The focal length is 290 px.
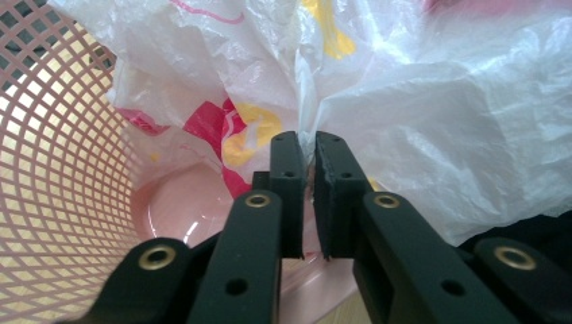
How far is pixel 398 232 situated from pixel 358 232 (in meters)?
0.02

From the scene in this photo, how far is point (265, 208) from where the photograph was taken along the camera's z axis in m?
0.07

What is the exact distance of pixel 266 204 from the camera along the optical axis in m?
0.07

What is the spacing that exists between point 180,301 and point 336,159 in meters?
0.06

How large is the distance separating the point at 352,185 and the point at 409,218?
0.065 feet

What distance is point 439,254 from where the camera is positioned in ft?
0.18

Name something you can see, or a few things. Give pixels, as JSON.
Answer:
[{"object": "basket", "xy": [61, 188]}, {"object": "bag", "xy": [418, 122]}]

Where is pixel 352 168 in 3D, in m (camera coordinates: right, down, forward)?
(0.021, 0.002, 0.090)

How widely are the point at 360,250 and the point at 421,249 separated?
0.90 inches

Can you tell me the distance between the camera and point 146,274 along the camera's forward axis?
5.3 cm

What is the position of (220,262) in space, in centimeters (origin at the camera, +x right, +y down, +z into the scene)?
(-1.2, 1.9, 5.4)

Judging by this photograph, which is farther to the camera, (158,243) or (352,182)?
(352,182)

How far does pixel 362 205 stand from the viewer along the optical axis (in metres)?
0.07

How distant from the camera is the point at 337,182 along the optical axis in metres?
0.08

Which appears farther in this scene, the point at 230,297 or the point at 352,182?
the point at 352,182

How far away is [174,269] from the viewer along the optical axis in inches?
2.17

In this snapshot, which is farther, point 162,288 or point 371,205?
point 371,205

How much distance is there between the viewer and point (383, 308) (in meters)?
0.07
